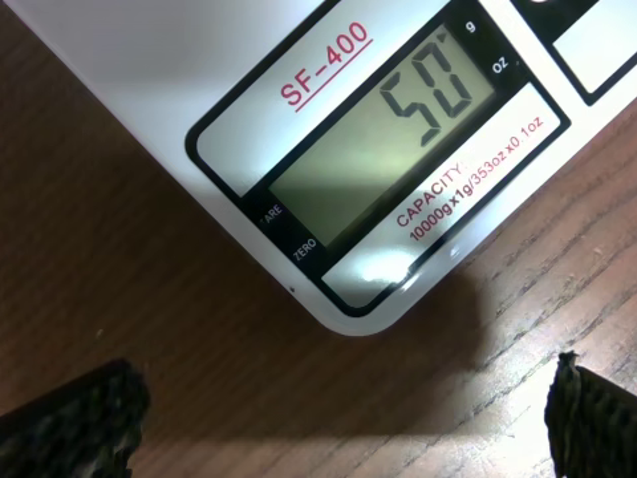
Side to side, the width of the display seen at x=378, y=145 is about 2.0 cm.
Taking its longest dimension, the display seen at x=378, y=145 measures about 5.2 cm.
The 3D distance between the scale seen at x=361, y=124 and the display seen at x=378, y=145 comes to 0.6 cm.
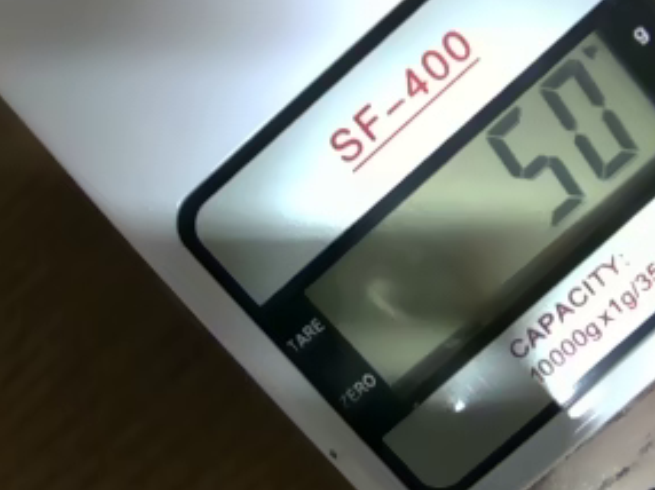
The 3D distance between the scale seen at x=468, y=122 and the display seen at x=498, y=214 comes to 1.3 cm.
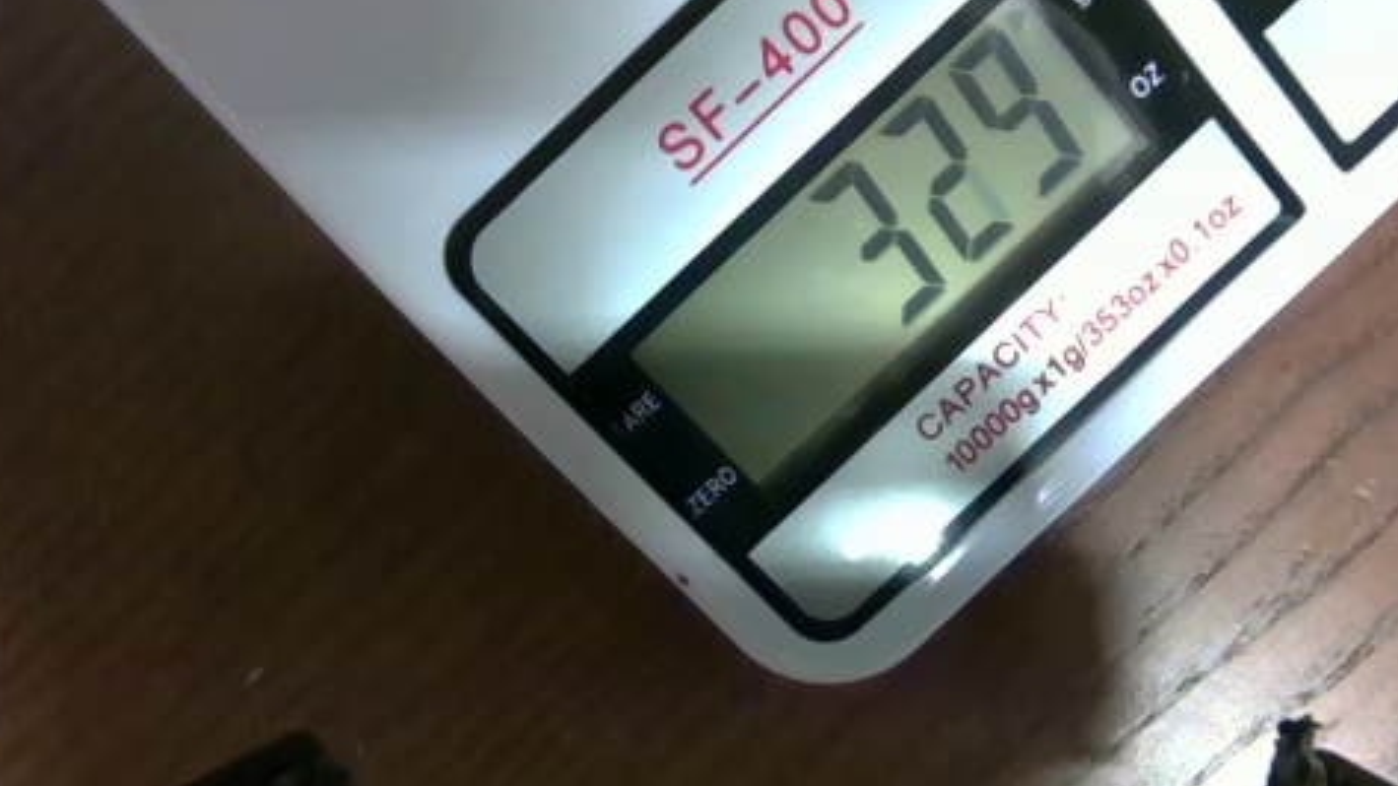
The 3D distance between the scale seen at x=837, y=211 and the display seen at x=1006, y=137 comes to 1.8 cm.
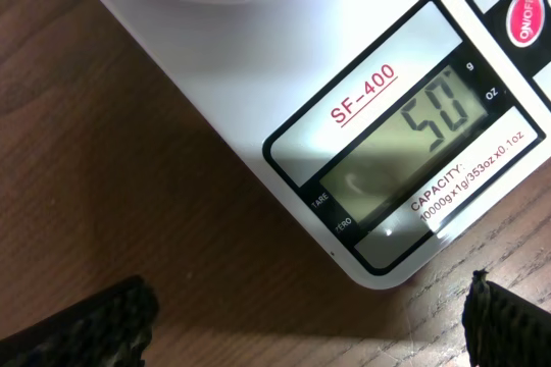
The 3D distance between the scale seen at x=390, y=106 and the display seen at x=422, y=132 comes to 1.3 cm.
